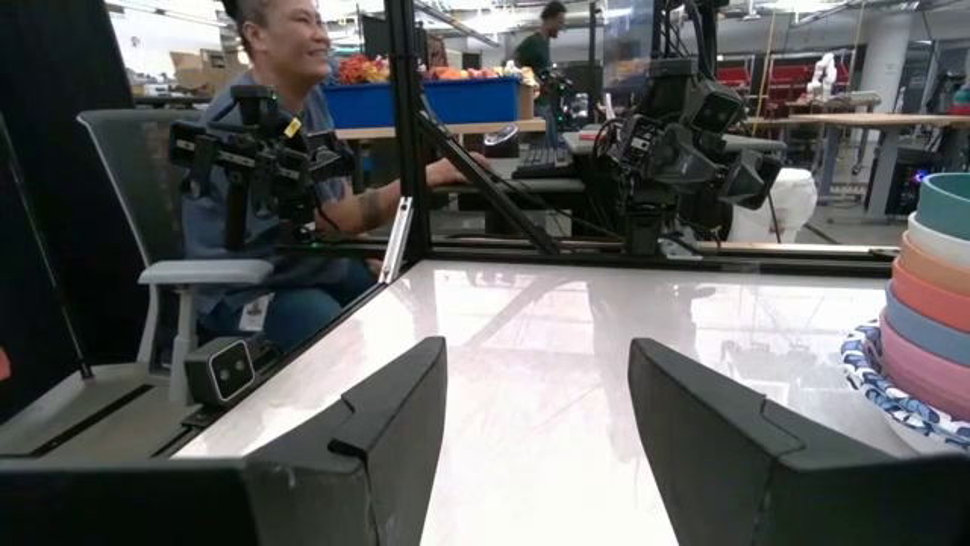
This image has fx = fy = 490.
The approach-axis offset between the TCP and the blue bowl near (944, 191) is 8 inches.
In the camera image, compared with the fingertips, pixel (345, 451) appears lower.
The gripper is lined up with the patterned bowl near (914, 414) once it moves 10 inches to the right and 5 inches down.
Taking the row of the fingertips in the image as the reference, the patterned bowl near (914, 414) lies below it.
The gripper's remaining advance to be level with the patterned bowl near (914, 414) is 6 inches.
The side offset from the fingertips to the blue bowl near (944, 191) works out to 10 inches to the right.
